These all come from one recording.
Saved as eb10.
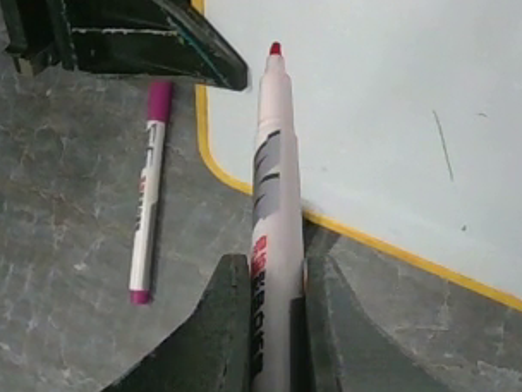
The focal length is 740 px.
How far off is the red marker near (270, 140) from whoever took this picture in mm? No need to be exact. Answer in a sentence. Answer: The red marker near (270, 140) lies at roughly 163 millimetres from the camera.
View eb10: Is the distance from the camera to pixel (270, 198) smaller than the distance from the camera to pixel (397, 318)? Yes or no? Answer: Yes.
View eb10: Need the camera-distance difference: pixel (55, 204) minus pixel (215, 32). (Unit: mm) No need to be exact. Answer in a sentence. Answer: The difference in camera distance, pixel (55, 204) minus pixel (215, 32), is 114 millimetres.
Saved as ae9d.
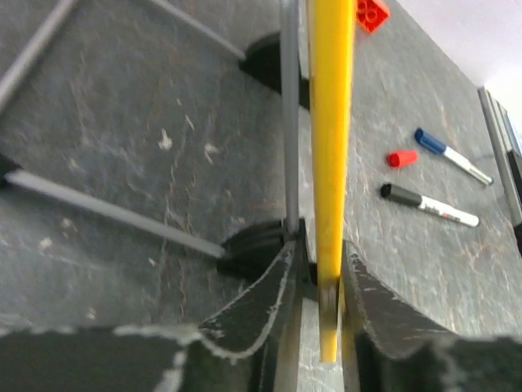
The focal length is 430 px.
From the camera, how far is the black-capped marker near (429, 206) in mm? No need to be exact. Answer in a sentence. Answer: The black-capped marker near (429, 206) is at a depth of 334 millimetres.
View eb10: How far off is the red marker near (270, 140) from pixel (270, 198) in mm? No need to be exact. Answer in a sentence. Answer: The vector from pixel (270, 198) to the red marker near (270, 140) has a length of 20 millimetres.
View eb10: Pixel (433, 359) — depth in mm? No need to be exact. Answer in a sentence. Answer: Pixel (433, 359) sits 355 millimetres from the camera.
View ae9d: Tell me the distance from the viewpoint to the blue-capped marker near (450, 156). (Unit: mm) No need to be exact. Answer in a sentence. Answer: From where the picture was taken, the blue-capped marker near (450, 156) is about 429 millimetres away.
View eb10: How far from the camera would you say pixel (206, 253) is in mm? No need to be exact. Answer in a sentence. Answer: Relative to the camera, pixel (206, 253) sits at a depth of 401 millimetres.
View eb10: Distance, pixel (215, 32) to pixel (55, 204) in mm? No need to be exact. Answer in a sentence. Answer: The actual distance between pixel (215, 32) and pixel (55, 204) is close to 169 millimetres.
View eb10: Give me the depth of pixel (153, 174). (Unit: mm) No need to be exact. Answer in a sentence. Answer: Pixel (153, 174) is at a depth of 408 millimetres.
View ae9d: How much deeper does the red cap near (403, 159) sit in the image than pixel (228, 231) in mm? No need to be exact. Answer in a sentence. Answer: The red cap near (403, 159) is more remote from the camera than pixel (228, 231) by 137 millimetres.
